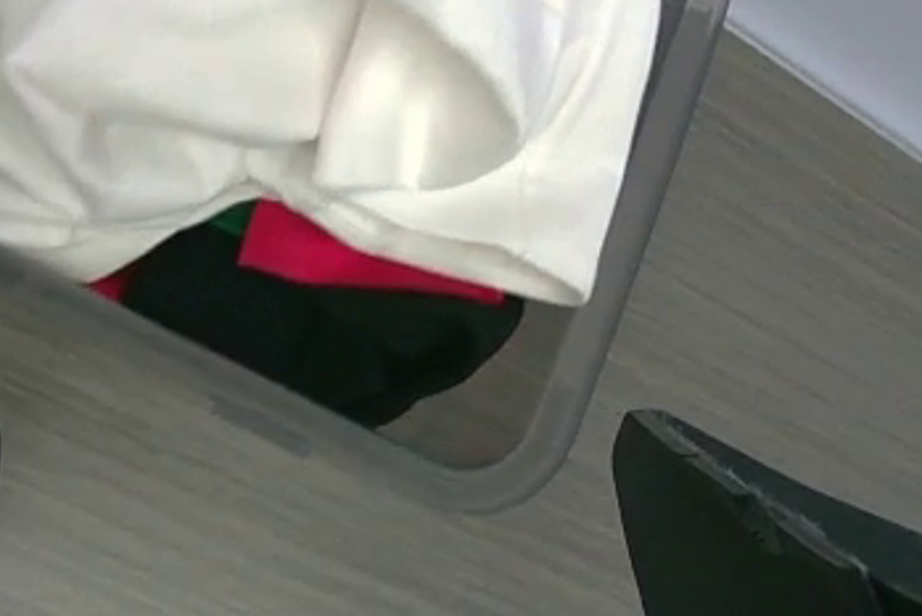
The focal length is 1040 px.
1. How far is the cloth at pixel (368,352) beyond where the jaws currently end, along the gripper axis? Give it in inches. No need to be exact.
5
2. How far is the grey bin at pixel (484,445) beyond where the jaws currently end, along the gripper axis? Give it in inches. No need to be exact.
4
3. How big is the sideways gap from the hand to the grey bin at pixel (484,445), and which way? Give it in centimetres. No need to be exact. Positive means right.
+5
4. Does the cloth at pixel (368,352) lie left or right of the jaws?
right
